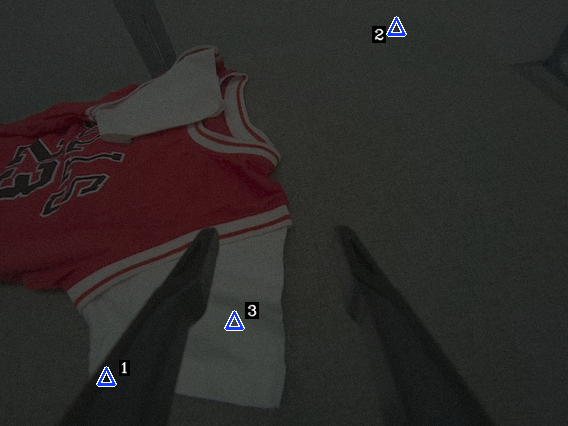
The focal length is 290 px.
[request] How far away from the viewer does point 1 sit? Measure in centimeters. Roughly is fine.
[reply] 6 centimetres
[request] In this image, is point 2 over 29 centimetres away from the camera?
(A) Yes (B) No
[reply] A
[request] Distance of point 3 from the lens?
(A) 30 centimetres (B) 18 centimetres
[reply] B
